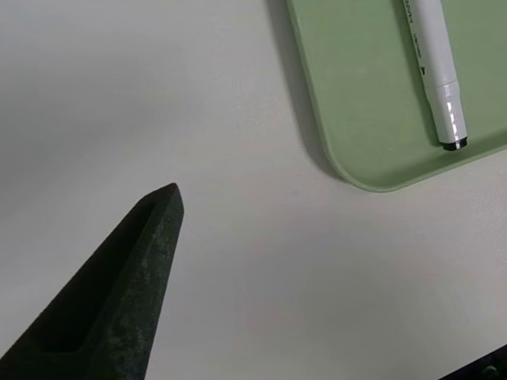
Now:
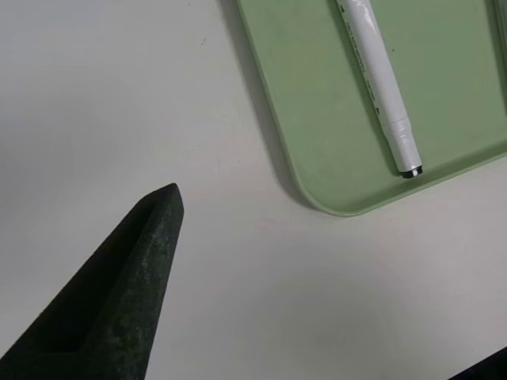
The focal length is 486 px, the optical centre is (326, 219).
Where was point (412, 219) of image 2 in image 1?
[448, 196]
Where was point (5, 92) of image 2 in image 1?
out of view
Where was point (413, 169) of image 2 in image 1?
[457, 141]
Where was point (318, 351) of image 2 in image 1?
[336, 335]
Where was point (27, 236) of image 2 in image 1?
[12, 202]
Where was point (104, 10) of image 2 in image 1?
out of view
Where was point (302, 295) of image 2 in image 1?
[323, 275]
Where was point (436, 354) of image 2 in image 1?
[459, 339]
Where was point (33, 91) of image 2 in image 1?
[16, 27]
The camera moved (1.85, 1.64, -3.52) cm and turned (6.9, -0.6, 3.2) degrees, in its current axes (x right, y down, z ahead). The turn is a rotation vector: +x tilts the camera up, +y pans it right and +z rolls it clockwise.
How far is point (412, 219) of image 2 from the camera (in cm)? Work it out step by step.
Match in image 1: (448, 196)
Lens distortion: small
With the camera's turn undone = (448, 196) rotated by (-6.9, 0.6, -3.2) degrees = (454, 248)
Shift in x = 454 − 412 = 42 px
Pixels from centre = 454 − 326 = 128 px
Depth = (focal length × move right − pixels from centre × move ahead) / shift = (486 × 1.85 − 128 × (-3.52)) / 42 = (899.1 − (-450.56)) / 42 = 1349.66 / 42 = 32.1 cm
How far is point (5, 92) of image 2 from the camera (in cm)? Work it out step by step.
Match in image 1: out of view, so can't triangulate
Depth by eye ≈ 23.2 cm
